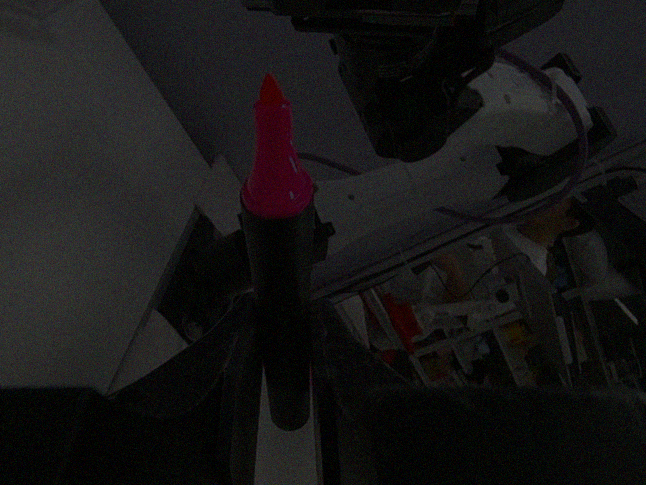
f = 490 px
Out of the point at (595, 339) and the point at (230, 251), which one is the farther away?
Probably the point at (595, 339).
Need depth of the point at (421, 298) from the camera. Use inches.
Roughly 61.5 inches.
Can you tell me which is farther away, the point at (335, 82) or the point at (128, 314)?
The farther one is the point at (335, 82).
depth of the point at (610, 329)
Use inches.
169.4 inches from the camera.
